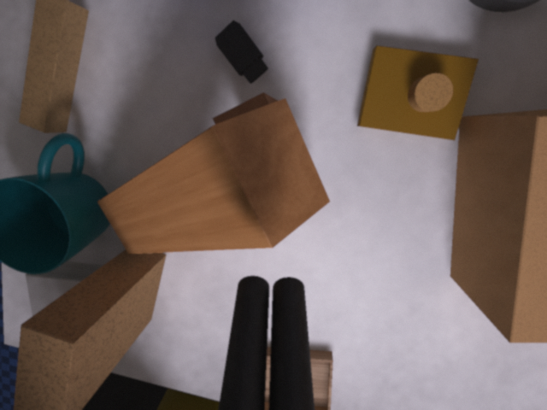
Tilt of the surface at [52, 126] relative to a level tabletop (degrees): 90 degrees
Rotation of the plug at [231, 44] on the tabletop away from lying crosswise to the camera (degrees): 52 degrees
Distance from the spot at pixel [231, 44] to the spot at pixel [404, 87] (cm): 15.6 centimetres
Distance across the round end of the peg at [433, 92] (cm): 2.9 centimetres
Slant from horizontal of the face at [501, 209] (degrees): 90 degrees
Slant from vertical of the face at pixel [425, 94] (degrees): 90 degrees
